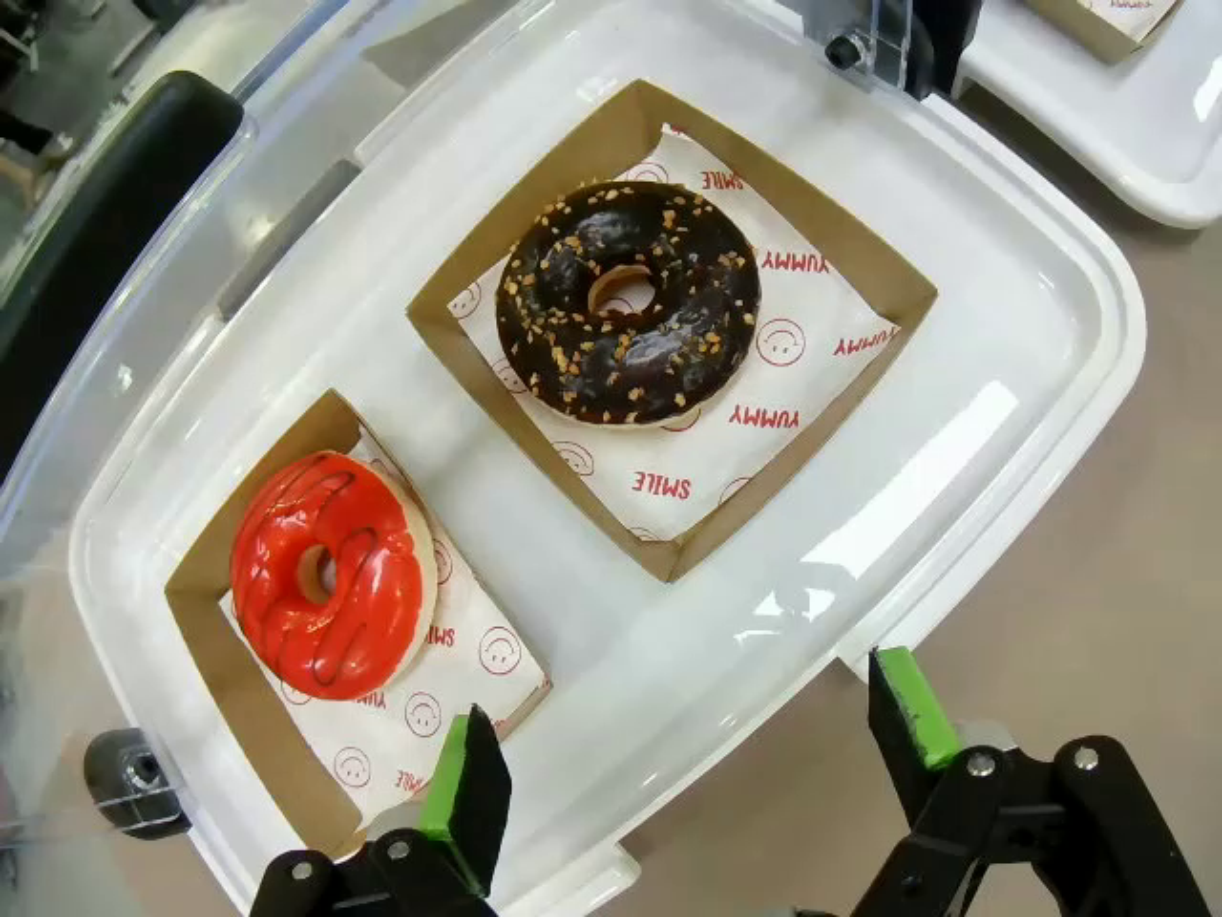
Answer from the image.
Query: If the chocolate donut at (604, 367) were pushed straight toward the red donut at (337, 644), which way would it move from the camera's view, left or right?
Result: left
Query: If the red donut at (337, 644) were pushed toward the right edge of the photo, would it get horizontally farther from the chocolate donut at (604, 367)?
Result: no
